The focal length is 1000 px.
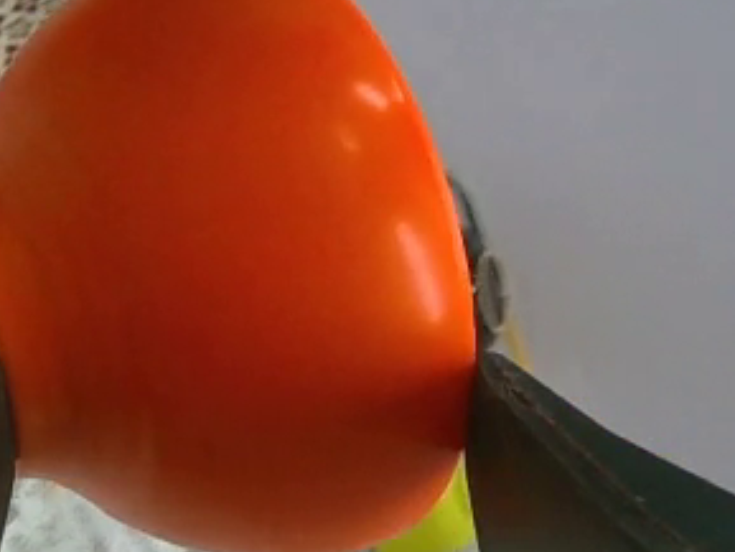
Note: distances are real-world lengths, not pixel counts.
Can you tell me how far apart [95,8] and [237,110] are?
3.2 cm

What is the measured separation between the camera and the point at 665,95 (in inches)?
24.77

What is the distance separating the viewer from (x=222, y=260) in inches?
4.92

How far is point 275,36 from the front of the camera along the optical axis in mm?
131

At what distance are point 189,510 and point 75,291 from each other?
35 mm

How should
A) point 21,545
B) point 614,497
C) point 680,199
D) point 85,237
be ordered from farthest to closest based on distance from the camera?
point 680,199
point 21,545
point 85,237
point 614,497

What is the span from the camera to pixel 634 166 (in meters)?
0.660

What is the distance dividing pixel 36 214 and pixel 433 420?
6.1cm

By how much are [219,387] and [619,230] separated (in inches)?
23.27

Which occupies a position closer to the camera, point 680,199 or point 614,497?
point 614,497

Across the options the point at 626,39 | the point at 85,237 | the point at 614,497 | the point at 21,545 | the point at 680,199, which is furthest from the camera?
the point at 680,199

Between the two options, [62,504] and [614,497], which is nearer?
[614,497]

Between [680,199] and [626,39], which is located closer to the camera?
[626,39]

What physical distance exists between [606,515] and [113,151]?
76 mm

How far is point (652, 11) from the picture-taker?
0.604m

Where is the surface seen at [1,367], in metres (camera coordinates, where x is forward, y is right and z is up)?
(0.132, -0.050, -0.013)

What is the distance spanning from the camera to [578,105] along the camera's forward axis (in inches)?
25.55

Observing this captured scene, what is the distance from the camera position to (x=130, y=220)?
0.413 ft

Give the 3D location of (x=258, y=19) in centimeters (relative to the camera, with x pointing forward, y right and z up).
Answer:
(13.2, -1.5, 3.4)

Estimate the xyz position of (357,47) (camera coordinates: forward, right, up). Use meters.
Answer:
(0.134, -0.002, 0.031)

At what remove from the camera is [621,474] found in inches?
3.89

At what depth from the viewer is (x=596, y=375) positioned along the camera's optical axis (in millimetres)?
757

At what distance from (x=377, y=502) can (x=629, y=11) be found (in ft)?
1.725
